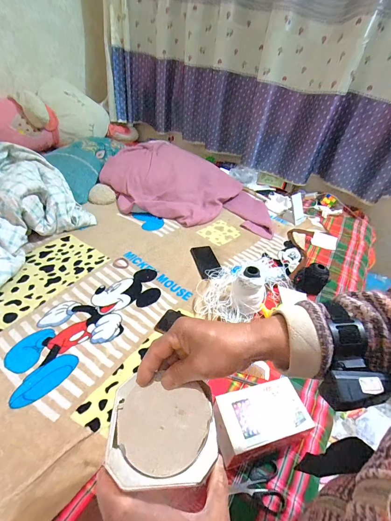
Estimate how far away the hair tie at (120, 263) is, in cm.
85.4
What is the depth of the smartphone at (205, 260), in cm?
92.4
